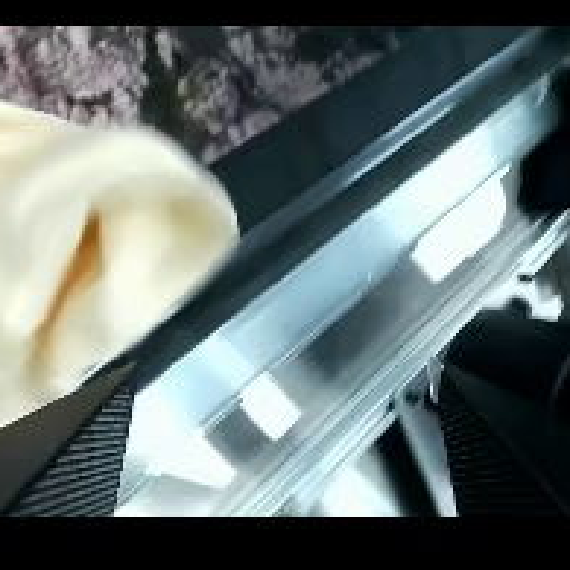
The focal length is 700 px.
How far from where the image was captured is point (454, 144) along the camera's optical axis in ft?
1.396

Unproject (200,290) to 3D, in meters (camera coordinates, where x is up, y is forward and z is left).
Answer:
(-0.003, 0.330, 0.040)

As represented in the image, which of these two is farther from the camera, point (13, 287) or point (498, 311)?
point (498, 311)

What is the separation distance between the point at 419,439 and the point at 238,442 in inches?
4.97

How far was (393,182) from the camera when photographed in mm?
397

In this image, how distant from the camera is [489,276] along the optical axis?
1.512 feet

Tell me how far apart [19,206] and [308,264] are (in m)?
0.152

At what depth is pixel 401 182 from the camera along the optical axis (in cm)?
39.9

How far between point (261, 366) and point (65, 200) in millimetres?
134

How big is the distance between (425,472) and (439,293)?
11.1cm

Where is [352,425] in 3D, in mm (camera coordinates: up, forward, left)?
(-78, 391, -37)

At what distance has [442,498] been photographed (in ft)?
1.481

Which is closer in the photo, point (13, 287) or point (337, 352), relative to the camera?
point (13, 287)

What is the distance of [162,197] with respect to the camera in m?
0.292

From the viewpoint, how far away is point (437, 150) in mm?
419

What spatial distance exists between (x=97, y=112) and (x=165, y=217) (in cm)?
5.4

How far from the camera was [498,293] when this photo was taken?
0.462 metres

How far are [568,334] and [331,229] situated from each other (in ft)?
0.500

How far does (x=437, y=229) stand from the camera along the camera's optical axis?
16.71 inches

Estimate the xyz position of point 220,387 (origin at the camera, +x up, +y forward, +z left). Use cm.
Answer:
(-4.9, 33.6, 3.1)
